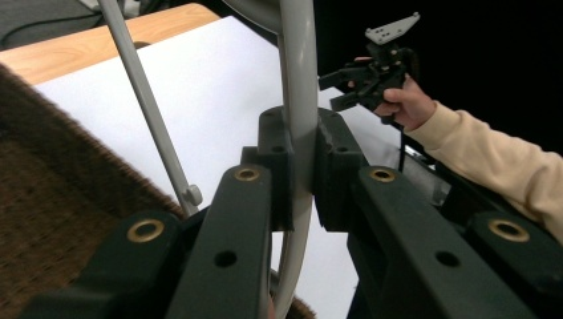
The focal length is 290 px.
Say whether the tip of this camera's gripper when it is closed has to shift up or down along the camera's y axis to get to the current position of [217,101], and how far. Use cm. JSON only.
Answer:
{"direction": "up", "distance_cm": 9.6}

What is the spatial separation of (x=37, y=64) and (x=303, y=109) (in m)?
0.509

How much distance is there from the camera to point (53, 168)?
1.033 ft

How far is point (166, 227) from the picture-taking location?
64 millimetres

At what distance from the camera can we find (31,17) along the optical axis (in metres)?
1.289

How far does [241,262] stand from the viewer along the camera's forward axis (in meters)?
0.052

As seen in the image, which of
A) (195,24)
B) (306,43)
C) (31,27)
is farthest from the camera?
(31,27)

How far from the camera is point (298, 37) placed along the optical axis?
8.7 cm

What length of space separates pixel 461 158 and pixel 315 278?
339mm

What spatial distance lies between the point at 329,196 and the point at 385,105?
44.6 cm

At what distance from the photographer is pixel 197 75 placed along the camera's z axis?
20.55 inches

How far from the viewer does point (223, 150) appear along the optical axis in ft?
1.436

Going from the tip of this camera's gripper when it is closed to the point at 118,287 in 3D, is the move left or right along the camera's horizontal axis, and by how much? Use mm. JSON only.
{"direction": "left", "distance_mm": 33}

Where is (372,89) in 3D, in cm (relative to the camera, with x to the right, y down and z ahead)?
(14.1, -10.9, 44.6)

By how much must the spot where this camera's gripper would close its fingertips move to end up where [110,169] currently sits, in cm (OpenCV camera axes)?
(-15.0, 1.3, 13.7)

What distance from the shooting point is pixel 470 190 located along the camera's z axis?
501 millimetres

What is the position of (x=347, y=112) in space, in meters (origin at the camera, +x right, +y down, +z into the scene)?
(0.145, -0.105, 0.638)

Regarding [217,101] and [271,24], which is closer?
[271,24]

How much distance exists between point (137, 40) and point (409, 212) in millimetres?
616

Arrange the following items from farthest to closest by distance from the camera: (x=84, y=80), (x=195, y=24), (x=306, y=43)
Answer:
(x=195, y=24), (x=84, y=80), (x=306, y=43)

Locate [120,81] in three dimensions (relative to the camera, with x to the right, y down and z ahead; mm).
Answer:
(-248, -120, 441)

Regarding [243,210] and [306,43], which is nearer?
[243,210]

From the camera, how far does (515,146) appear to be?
0.482 metres

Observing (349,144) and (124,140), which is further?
(124,140)

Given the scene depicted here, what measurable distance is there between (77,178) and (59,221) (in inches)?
1.79

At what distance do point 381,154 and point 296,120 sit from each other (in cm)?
53.2

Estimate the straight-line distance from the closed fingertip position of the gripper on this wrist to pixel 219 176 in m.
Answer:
0.314
